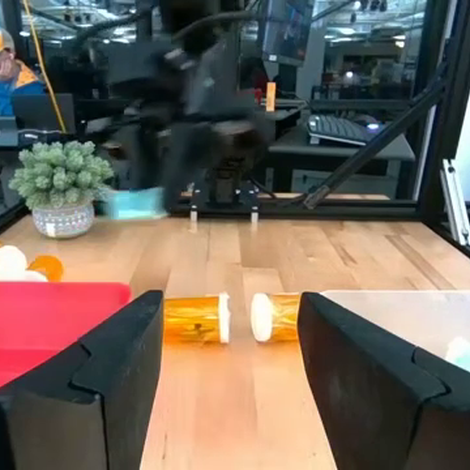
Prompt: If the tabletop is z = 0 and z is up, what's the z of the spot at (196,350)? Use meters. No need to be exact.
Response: 0.00

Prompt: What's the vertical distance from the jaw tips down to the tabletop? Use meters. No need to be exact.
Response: 0.19

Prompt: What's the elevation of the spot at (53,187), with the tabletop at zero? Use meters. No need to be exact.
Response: 0.09

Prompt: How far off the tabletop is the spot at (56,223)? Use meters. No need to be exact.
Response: 0.03

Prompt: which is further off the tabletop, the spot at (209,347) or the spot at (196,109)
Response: spot at (196,109)

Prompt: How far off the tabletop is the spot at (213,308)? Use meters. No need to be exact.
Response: 0.03

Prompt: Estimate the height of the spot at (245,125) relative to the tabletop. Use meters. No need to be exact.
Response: 0.20

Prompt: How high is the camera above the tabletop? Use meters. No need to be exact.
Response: 0.25

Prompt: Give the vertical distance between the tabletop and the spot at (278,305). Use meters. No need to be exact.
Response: 0.04

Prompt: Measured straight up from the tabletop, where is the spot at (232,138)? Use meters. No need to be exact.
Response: 0.19

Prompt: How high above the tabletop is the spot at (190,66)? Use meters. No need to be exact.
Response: 0.25

